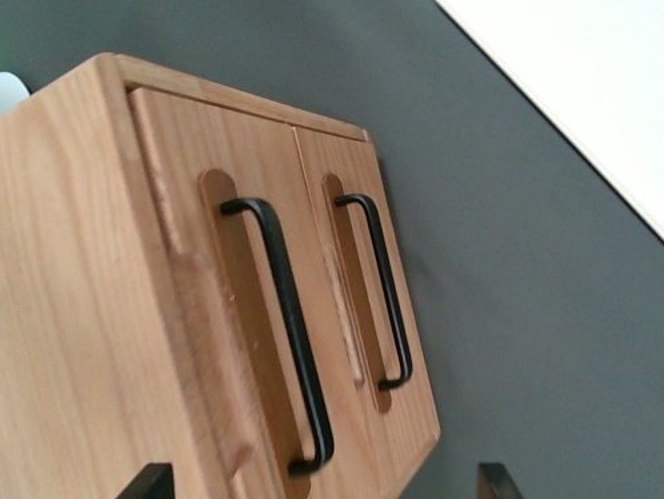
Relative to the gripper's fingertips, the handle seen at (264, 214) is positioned 41 millimeters left, 81 millimeters up and 148 millimeters forward.
